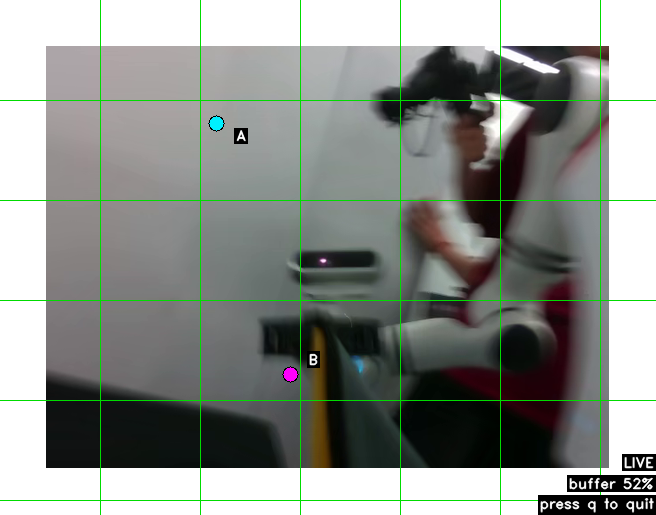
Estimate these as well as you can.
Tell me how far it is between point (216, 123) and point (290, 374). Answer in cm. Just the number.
44.2
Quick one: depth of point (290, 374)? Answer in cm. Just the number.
94.6
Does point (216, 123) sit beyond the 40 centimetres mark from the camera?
Yes
